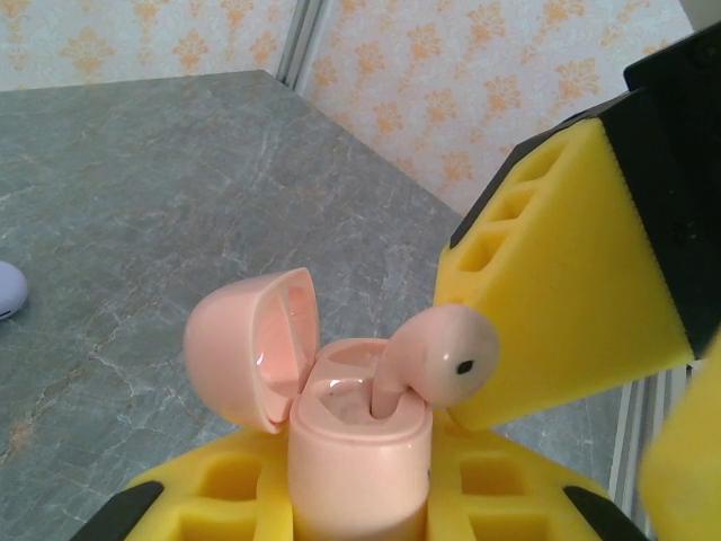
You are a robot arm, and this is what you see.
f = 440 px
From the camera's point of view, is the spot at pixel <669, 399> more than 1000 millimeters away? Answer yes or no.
no
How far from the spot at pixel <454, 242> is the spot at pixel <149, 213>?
roughly 385 millimeters
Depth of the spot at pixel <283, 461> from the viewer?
roughly 66 millimeters
